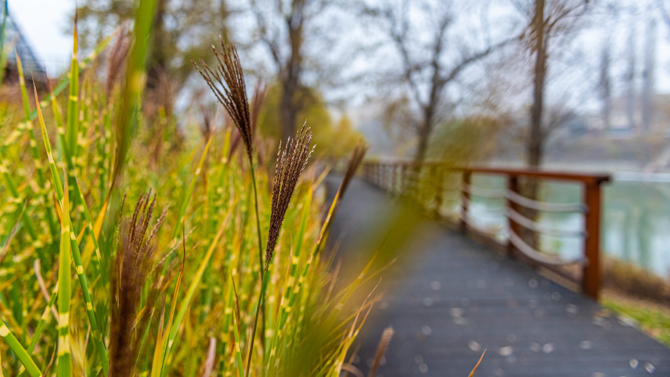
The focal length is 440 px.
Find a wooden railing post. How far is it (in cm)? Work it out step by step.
Location: (592, 240)
Edge pixels: (593, 183), (593, 298)
Apparent size = 298 − 183 = 115 px
Real size ≈ 102.0 cm
Depth = focal length × real size ÷ apparent size = 440 × 102.0 ÷ 115 = 390.3 cm
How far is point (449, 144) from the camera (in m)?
0.868
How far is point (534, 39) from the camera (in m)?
0.823
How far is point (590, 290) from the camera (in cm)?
386.5
